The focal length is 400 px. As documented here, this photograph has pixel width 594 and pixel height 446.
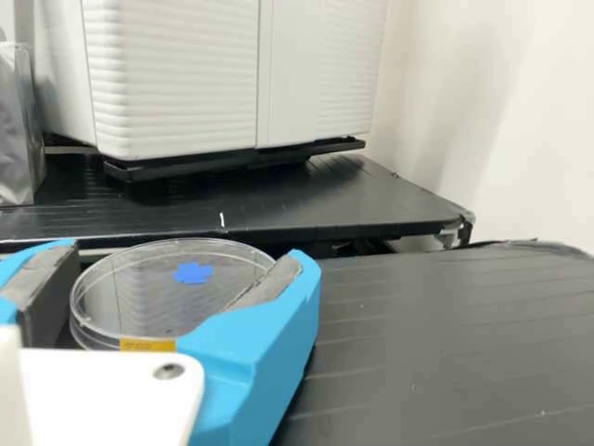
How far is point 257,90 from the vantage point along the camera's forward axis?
363 mm

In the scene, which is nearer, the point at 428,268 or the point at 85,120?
the point at 428,268

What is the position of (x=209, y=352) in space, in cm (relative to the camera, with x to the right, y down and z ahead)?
(-1.7, 2.4, 7.5)

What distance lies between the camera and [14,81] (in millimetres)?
285

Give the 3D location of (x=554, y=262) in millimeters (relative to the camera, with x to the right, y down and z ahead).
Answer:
(150, 23, 242)

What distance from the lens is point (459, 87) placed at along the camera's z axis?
42.5 centimetres

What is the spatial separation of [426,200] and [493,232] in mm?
85

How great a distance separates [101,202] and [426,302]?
0.266 meters

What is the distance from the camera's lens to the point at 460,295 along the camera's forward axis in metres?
0.198

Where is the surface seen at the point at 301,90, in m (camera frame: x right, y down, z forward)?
(0.000, -0.131, 0.400)

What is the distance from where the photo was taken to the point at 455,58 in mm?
426

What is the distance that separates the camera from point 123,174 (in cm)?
31.4

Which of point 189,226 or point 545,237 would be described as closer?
point 189,226

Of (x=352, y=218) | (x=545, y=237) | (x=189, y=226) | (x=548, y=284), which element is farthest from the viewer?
(x=545, y=237)

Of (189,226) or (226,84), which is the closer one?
(189,226)

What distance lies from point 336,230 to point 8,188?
0.250 m

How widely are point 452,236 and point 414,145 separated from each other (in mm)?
201

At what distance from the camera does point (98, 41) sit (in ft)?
0.922

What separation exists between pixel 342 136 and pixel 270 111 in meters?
0.121

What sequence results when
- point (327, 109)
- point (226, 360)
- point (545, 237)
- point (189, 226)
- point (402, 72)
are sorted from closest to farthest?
point (226, 360) < point (189, 226) < point (545, 237) < point (327, 109) < point (402, 72)

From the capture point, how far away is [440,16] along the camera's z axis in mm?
440

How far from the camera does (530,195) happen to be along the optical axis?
14.31 inches

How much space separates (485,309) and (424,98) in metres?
0.351
